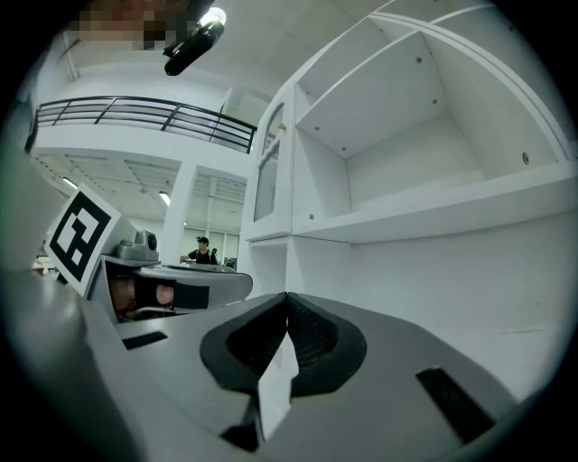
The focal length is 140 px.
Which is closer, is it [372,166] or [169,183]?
[372,166]

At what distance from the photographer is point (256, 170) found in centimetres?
55.9

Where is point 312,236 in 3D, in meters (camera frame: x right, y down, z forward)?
(0.051, 0.018, 0.295)

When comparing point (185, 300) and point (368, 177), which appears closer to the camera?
point (185, 300)

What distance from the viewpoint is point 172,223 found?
4.372 ft

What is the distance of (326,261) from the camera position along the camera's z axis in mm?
325

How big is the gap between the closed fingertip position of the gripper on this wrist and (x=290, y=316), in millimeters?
21

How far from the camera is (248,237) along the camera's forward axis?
47.7cm

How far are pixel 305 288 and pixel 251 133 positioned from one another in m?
2.936

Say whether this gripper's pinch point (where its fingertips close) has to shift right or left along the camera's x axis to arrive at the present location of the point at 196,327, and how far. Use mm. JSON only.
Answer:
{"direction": "left", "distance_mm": 40}

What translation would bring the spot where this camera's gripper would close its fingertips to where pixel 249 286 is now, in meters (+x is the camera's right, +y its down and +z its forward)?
(-0.028, -0.002, 0.006)

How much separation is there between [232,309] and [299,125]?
440mm

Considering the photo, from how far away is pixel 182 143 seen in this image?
4.729ft

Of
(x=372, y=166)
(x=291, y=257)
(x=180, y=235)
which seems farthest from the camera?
(x=180, y=235)

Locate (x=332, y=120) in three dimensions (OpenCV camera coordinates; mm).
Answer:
(118, -298, 308)

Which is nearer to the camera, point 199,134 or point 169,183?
point 199,134

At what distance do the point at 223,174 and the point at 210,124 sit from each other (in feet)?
3.879

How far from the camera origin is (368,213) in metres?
0.155

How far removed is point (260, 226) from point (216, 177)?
1.994 m

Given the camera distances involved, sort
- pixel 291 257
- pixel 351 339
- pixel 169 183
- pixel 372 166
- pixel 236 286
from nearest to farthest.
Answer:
pixel 351 339 < pixel 236 286 < pixel 291 257 < pixel 372 166 < pixel 169 183

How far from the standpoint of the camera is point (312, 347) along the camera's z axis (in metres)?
0.071

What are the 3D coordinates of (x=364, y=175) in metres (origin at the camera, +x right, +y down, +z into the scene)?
(0.244, -0.174, 0.397)

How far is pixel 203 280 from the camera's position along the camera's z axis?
0.087 metres

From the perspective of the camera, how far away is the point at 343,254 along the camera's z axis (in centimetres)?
37.0

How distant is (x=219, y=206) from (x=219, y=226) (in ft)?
3.324

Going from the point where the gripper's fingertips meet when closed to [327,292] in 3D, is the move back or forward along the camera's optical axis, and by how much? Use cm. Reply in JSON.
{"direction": "forward", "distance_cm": 20.7}

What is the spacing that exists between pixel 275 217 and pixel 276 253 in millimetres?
257
